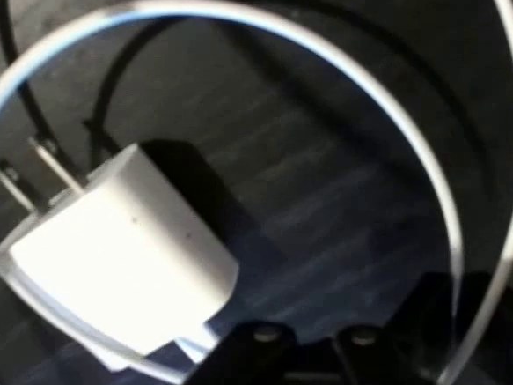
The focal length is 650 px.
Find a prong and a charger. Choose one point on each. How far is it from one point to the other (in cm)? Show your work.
Prong: pixel (53, 157), depth ≈ 16.3 cm
Charger: pixel (115, 249), depth ≈ 15.2 cm
Gap in the image plane ≈ 3.0 cm
Depth gap = 16.3 − 15.2 = 1.1 cm
Distance = √(gap in the image plane² + depth gap²) = √(3.0² + 1.1²) = 3.2 cm
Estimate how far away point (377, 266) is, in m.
0.192
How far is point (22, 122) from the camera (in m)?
0.166
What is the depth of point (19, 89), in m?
0.162
